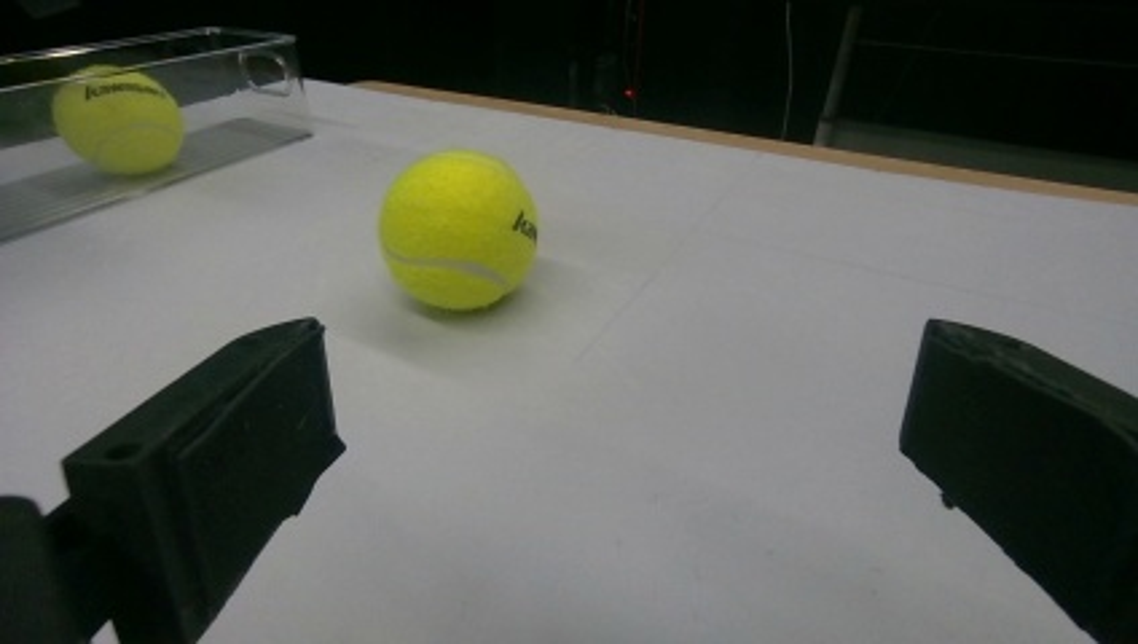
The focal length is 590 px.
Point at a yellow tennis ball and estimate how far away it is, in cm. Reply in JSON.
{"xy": [116, 119], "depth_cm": 34.4}
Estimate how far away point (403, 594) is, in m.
0.148
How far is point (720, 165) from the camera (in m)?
0.401
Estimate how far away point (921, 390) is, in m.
0.086
